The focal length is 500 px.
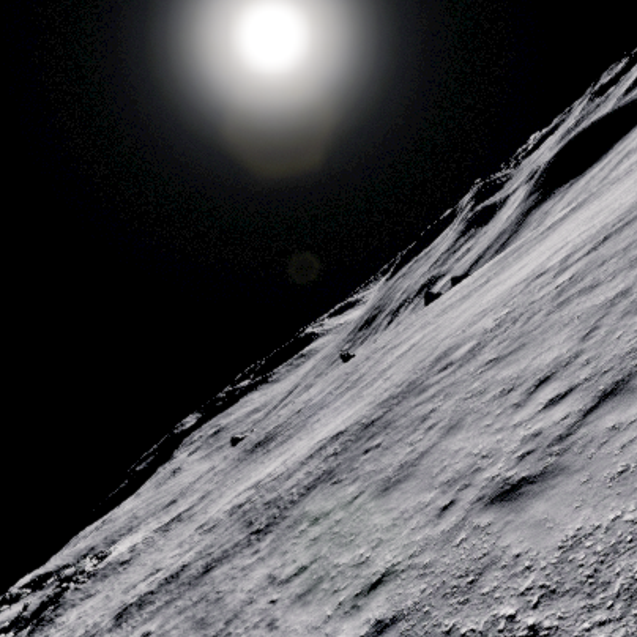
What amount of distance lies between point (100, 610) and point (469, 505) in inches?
1024

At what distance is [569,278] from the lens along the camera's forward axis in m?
13.3

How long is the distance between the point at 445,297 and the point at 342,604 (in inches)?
1176

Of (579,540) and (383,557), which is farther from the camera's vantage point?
(383,557)

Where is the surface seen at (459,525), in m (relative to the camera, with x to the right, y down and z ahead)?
(1.85, 2.74, 6.58)

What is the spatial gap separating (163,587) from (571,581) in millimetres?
18747

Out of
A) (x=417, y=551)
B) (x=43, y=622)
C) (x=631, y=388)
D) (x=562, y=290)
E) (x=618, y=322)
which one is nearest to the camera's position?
(x=631, y=388)

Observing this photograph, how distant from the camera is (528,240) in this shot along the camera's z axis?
29.5 m

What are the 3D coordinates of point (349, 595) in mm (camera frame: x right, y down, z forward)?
(451, 4112, 7367)

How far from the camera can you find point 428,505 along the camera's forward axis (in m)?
7.93

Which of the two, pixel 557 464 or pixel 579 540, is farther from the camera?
pixel 557 464

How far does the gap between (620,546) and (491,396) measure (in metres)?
5.92

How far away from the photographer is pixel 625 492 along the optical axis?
473 centimetres

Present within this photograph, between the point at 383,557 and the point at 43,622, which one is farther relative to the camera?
the point at 43,622

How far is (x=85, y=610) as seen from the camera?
1140 inches

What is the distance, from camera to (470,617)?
4924mm

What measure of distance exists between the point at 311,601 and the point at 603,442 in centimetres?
530

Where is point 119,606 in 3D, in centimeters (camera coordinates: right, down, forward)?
(-909, 1316, 2256)

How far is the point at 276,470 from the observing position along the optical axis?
78.4 feet

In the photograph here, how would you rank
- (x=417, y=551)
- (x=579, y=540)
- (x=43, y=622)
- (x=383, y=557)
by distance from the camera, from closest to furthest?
1. (x=579, y=540)
2. (x=417, y=551)
3. (x=383, y=557)
4. (x=43, y=622)

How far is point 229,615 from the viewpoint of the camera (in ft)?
34.9

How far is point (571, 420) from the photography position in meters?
6.68

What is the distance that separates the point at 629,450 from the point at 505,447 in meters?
2.46
